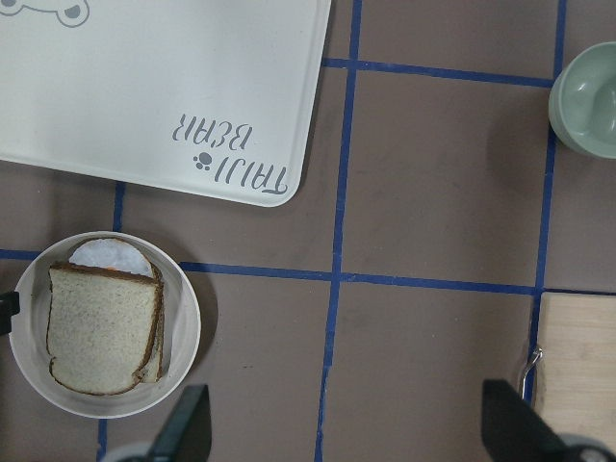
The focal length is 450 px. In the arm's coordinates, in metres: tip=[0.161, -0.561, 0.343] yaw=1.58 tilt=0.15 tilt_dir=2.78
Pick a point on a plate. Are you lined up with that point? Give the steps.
Plate: at (183, 318)
Spot straight below the gripper: (306, 292)
Error right in the image ~ -0.136 m
Error up in the image ~ -0.025 m
Image right, in the arm's axes = (cos(yaw), sin(yaw)) = (cos(1.58), sin(1.58)) = (-0.009, 1.000)
Image up, in the arm's axes = (-sin(yaw), cos(yaw)) = (-1.000, -0.009)
Move = error right * image right + error up * image up = -0.136 * (-0.009, 1.000) + (-0.025) * (-1.000, -0.009) = (0.026, -0.136) m
Target = tip + move = (0.161, -0.561) + (0.026, -0.136) = (0.187, -0.697) m
Length of the move = sqrt(0.026**2 + (-0.136)**2) = 0.138 m
Lined up (within 0.02 m)? 0.138 >= 0.02, so no
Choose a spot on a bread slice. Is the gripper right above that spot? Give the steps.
Bread slice: at (106, 310)
Spot straight below the gripper: (306, 292)
Error right in the image ~ -0.205 m
Error up in the image ~ -0.009 m
Image right, in the arm's axes = (cos(yaw), sin(yaw)) = (cos(1.58), sin(1.58)) = (-0.009, 1.000)
Image up, in the arm's axes = (-sin(yaw), cos(yaw)) = (-1.000, -0.009)
Move = error right * image right + error up * image up = -0.205 * (-0.009, 1.000) + (-0.009) * (-1.000, -0.009) = (0.011, -0.205) m
Target = tip + move = (0.161, -0.561) + (0.011, -0.205) = (0.172, -0.766) m
Length of the move = sqrt(0.011**2 + (-0.205)**2) = 0.205 m
Lined up (within 0.02 m)? 0.205 >= 0.02, so no
